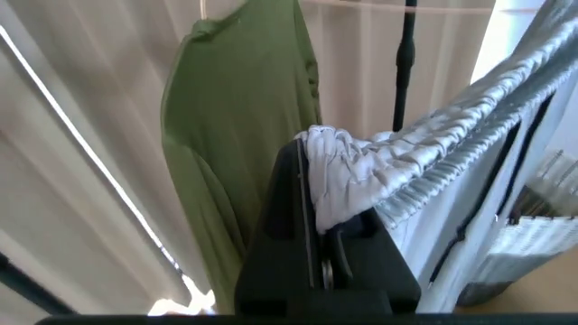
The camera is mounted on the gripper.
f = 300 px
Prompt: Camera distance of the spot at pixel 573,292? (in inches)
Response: That's 37.0 inches.

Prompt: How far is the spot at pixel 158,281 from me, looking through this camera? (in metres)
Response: It's about 0.898 metres away.

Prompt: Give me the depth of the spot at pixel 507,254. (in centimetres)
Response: The camera is 70.9 centimetres from the spot at pixel 507,254.

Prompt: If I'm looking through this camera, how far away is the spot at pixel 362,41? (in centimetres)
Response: Roughly 77.5 centimetres.

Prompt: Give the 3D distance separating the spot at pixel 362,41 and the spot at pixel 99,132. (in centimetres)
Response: I'd say 66.3 centimetres.

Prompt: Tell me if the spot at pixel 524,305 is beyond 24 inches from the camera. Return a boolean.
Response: true

